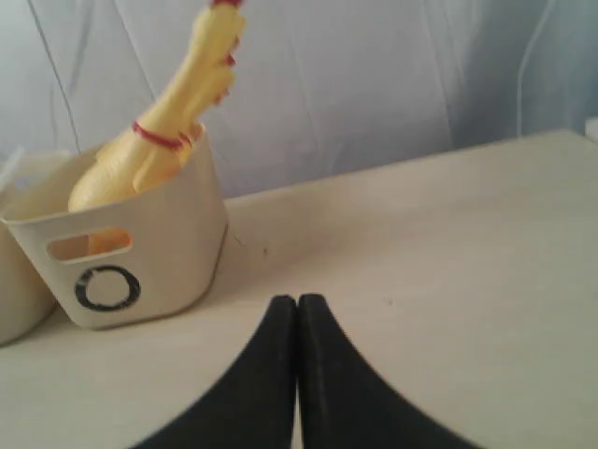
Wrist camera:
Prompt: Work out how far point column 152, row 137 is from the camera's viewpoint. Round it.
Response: It's roughly 43 cm from the lens.

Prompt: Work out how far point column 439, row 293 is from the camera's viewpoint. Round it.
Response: It's roughly 42 cm from the lens.

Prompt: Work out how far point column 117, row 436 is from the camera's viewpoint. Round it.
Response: It's roughly 36 cm from the lens.

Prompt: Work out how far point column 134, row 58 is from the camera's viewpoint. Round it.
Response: It's roughly 76 cm from the lens.

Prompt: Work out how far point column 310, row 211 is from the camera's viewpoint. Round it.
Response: It's roughly 62 cm from the lens.

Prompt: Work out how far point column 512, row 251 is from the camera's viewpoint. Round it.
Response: It's roughly 45 cm from the lens.

